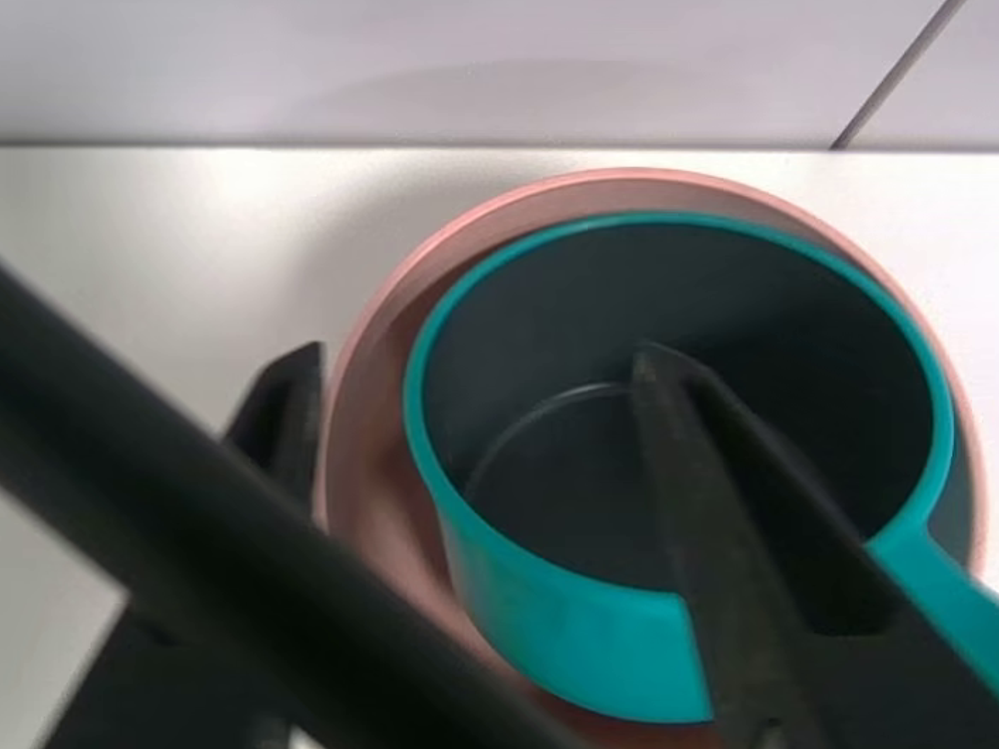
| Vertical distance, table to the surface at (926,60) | 4.9 cm |
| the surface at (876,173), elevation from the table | 0.0 cm |
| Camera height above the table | 28.8 cm |
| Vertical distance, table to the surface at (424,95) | 2.9 cm |
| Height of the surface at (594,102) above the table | 2.5 cm |
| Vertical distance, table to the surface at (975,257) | 0.0 cm |
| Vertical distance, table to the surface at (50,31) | 6.3 cm |
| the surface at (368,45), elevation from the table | 5.5 cm |
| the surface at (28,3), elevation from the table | 7.5 cm |
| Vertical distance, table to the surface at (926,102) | 2.7 cm |
